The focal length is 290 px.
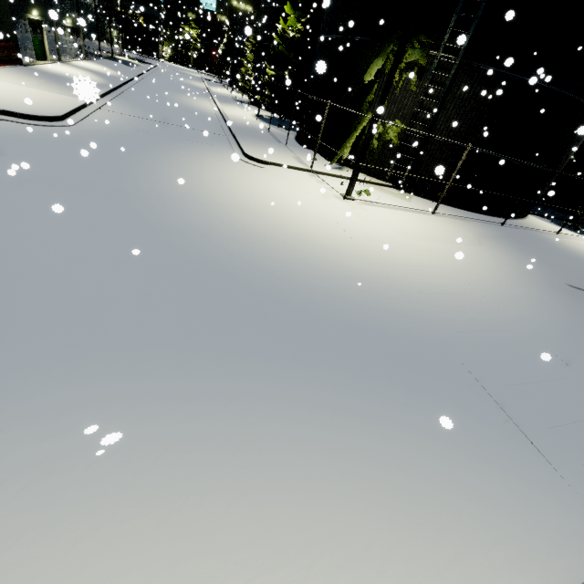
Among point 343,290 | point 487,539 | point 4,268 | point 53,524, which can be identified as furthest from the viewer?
point 343,290

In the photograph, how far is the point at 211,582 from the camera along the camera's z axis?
96.8 inches

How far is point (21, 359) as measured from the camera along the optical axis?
359 centimetres

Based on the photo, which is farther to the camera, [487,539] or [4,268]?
[4,268]

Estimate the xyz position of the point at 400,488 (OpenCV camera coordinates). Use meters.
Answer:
(1.28, 2.33, 3.47)

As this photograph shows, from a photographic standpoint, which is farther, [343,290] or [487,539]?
[343,290]

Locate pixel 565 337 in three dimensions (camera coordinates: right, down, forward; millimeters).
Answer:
(7085, 1171, 7570)

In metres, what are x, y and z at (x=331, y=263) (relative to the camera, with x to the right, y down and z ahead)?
(1.05, -0.76, 7.69)

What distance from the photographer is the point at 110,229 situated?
252 inches

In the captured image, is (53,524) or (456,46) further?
(456,46)

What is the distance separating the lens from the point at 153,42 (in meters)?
66.3

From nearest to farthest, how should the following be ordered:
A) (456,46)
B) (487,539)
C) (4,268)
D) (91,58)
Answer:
(487,539)
(4,268)
(456,46)
(91,58)

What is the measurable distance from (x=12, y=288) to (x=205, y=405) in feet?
11.7

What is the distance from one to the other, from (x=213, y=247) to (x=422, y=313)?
510 cm

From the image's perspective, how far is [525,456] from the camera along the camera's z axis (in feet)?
14.0

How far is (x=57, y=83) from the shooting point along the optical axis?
60.6 feet

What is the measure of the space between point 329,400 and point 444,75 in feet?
52.8

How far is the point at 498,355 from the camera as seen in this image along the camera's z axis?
6.17 metres

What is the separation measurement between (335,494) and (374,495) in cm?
48

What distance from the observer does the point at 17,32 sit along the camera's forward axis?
1833 cm

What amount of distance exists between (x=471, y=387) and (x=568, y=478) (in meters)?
1.60

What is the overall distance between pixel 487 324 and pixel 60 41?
3712 cm

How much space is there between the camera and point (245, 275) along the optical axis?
626cm
